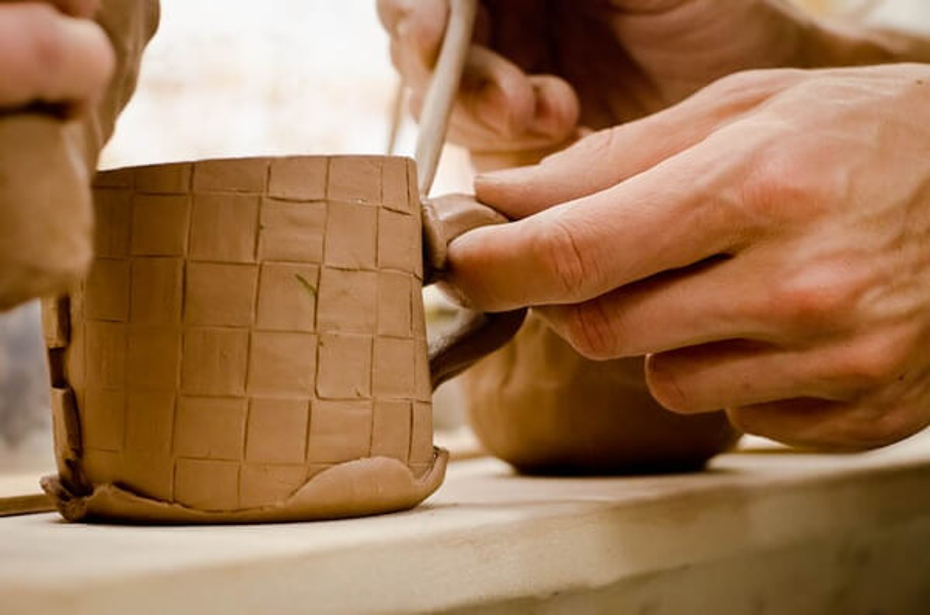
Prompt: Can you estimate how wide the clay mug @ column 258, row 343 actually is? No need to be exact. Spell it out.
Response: eleven centimetres

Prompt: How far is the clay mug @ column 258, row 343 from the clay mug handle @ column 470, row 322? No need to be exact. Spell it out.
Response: seven centimetres

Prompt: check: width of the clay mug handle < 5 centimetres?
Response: yes

